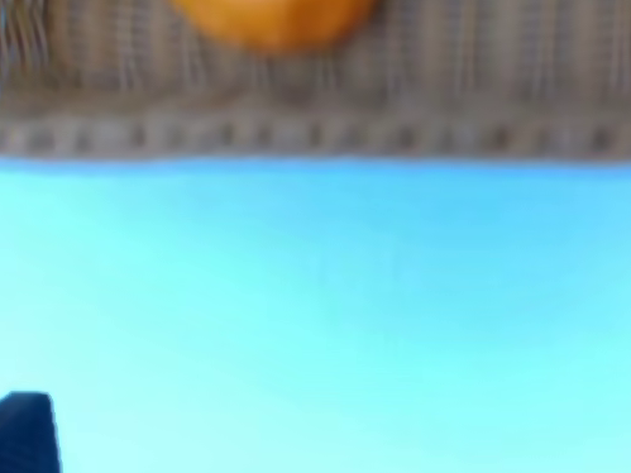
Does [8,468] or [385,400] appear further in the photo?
[385,400]

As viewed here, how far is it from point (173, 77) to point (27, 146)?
0.230ft

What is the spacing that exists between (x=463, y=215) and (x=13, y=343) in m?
0.174

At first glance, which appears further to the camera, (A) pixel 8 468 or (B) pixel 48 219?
(B) pixel 48 219

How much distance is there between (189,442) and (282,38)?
0.480 ft

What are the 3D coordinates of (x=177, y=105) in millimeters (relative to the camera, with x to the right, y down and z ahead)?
(-43, -41, 241)

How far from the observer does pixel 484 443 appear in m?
0.261

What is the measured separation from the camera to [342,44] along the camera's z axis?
0.867ft

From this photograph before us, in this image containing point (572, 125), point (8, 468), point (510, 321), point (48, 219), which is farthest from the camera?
point (48, 219)

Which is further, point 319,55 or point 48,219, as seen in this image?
point 48,219

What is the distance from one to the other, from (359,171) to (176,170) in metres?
0.068

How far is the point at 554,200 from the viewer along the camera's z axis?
262 millimetres

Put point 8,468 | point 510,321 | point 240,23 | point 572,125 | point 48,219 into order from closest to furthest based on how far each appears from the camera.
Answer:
point 8,468, point 572,125, point 240,23, point 510,321, point 48,219

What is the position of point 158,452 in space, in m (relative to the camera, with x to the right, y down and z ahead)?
(-0.057, 0.078, 0.281)

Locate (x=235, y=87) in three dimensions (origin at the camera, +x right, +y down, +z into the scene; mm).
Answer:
(-28, -52, 269)

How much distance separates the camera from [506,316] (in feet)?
0.860

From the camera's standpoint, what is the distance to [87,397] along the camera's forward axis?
0.939ft

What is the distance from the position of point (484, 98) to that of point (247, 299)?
11.0cm

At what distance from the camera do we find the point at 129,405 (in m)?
0.283

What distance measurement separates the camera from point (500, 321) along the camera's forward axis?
26.2 cm

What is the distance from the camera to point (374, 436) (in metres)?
0.268

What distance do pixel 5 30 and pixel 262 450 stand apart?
172 mm

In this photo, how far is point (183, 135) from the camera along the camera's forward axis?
0.214 meters
